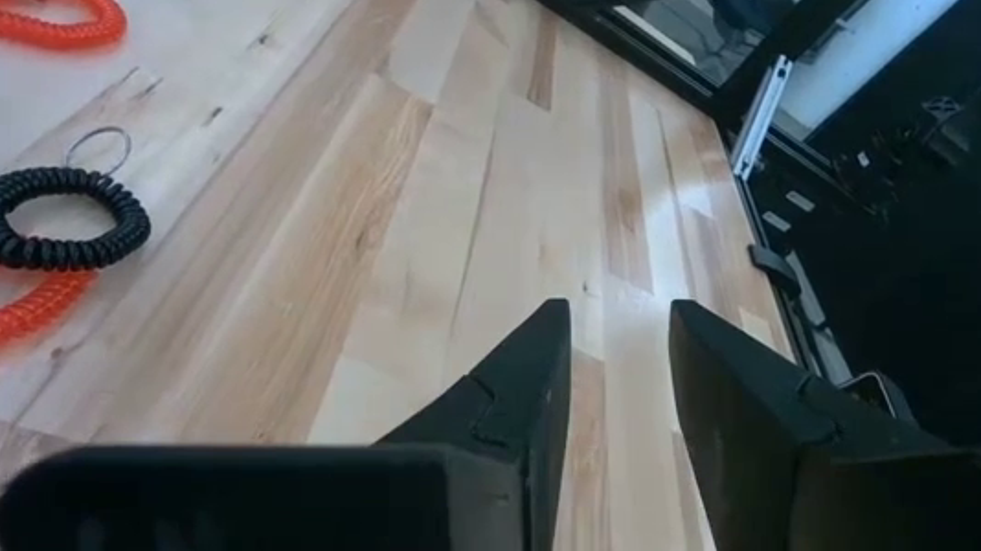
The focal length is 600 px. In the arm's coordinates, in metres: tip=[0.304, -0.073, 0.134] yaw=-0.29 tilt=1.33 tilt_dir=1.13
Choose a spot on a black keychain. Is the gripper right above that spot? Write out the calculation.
Black keychain: at (61, 221)
Where the gripper would land: below the picture
Offset right in the picture ≈ -0.139 m
Offset up in the picture ≈ 0.090 m
Picture right, in the arm's axes = (cos(yaw), sin(yaw)) = (cos(-0.29), sin(-0.29)) = (0.958, -0.286)
Picture up, in the arm's axes = (-sin(yaw), cos(yaw)) = (0.286, 0.958)
Move = offset right × picture right + offset up × picture up = -0.139 × (0.958, -0.286) + 0.090 × (0.286, 0.958) = (-0.107, 0.126) m
New position = tip + move = (0.304, -0.073) + (-0.107, 0.126) = (0.197, 0.053) m
Length of the move = √((-0.107)² + 0.126²) = 0.165 m
Lined up (within 0.02 m)? 0.165 ≥ 0.02, so no
